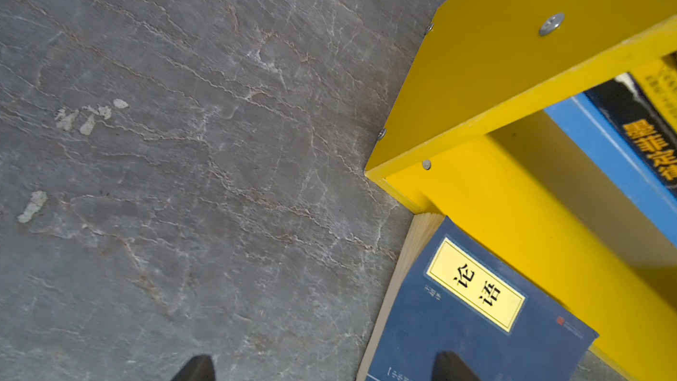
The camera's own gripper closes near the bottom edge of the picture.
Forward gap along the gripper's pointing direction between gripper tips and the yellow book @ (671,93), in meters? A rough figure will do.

about 0.06 meters

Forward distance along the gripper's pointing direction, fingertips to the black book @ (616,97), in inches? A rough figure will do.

about 3 inches

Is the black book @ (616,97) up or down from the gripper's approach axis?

up

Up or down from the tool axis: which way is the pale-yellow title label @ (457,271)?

down

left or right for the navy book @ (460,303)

right

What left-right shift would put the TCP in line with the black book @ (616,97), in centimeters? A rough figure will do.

right: 12 centimeters

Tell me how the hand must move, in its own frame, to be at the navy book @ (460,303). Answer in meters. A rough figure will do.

right: 0.11 meters, down: 0.10 meters, forward: 0.12 meters

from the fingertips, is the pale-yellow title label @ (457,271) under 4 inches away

no

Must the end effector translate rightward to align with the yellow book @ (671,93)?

yes

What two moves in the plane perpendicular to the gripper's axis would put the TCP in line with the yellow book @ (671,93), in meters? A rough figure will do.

right: 0.13 meters, up: 0.06 meters

